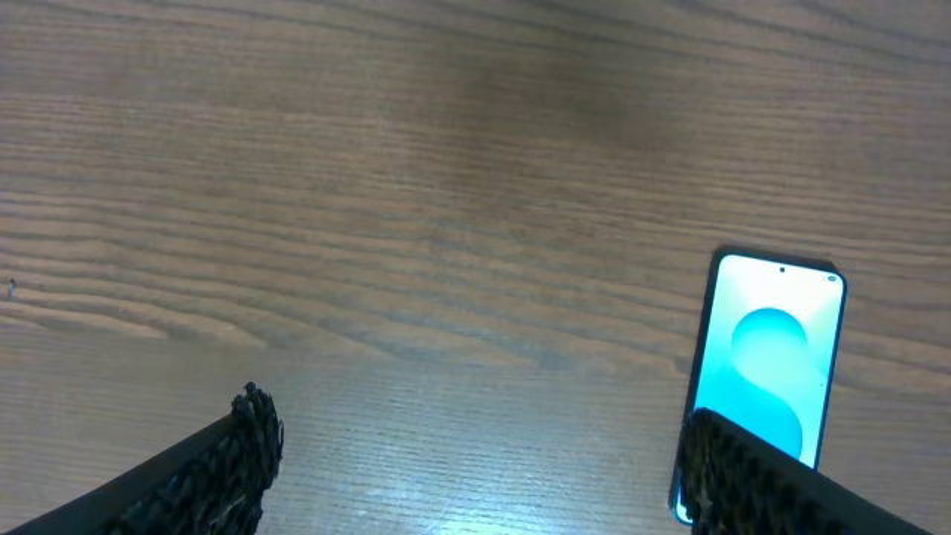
How far ahead of the fingertips is the phone at (774, 302), measured along the gripper's pointing direction?

Roughly 16.8 centimeters ahead of the tips.

